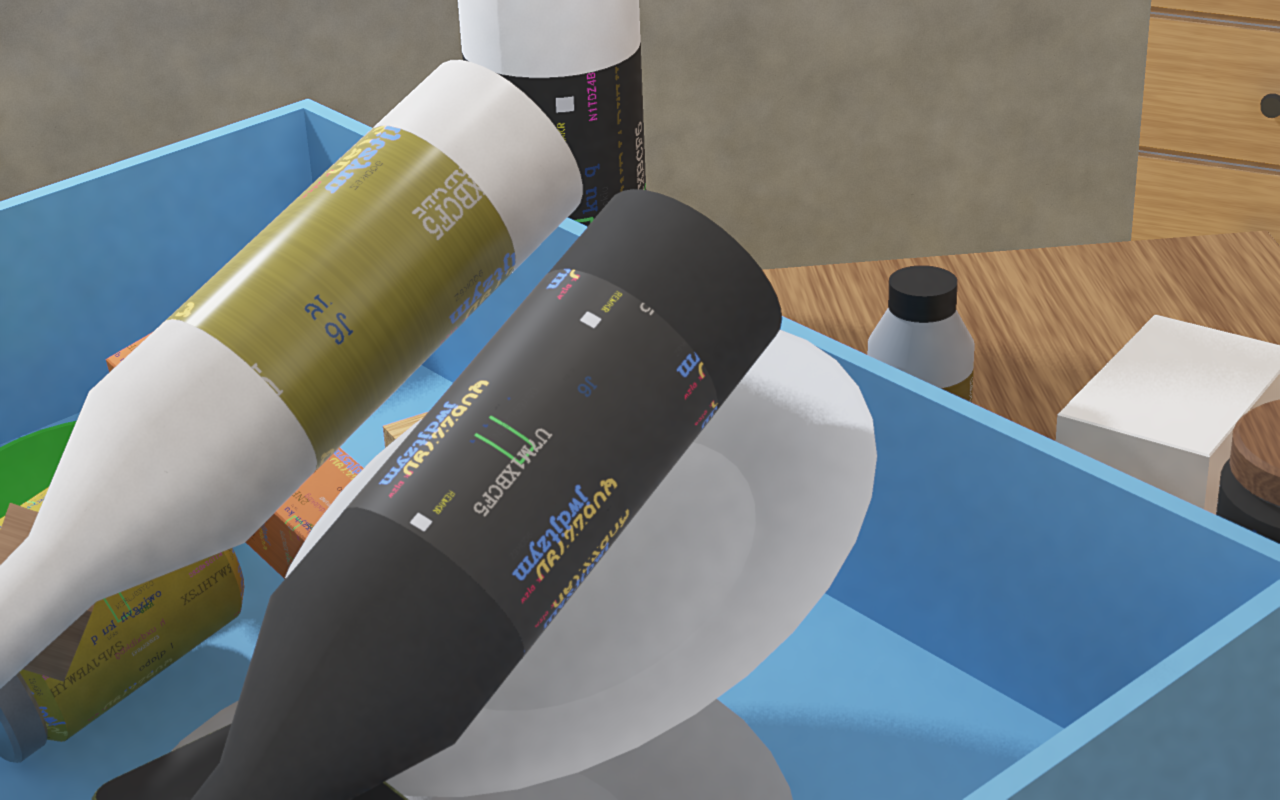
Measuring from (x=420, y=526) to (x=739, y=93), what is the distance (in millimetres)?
793

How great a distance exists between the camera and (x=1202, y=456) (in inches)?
36.46

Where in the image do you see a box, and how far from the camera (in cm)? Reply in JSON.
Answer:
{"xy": [1172, 406], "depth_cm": 96.0}

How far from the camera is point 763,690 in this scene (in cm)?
87.0

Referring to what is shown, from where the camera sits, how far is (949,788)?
0.815 meters

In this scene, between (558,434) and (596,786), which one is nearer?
(558,434)

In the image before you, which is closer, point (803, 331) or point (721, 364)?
point (721, 364)

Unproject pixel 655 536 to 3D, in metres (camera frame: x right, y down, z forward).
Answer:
(0.006, 0.049, 0.790)

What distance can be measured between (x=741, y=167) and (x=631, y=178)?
1.237ft

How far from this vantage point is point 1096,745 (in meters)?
0.657

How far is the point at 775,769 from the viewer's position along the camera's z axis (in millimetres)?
794

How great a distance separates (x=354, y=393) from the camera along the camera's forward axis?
77.7cm

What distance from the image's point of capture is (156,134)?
1.402 metres

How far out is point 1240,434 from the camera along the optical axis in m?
0.759

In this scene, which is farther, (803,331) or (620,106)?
(620,106)

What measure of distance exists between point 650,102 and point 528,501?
76.7 centimetres

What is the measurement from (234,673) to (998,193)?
2.500 feet

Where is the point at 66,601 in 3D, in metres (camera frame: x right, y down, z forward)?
(-0.194, 0.068, 0.739)
